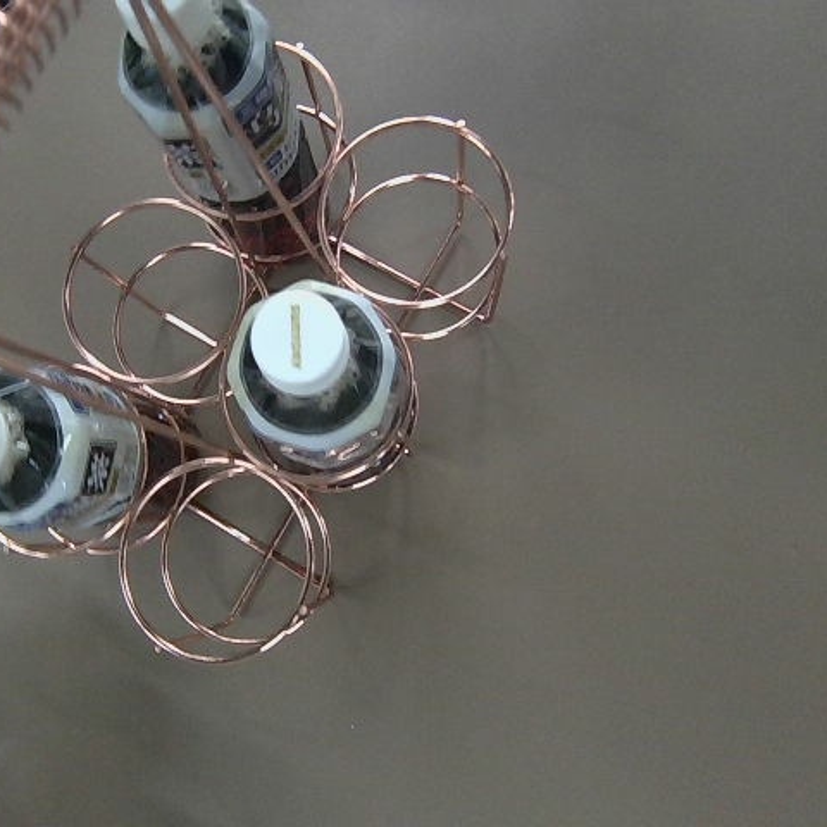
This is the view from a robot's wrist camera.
Operator: How wide must the gripper open to fit around the white cap at (297, 335)?
A. 6 cm
B. 13 cm
C. 3 cm
D. 1 cm
Robot: C
Operator: Tell me the distance from the camera to the white cap at (297, 335).
A. 25 cm
B. 45 cm
C. 80 cm
Robot: A
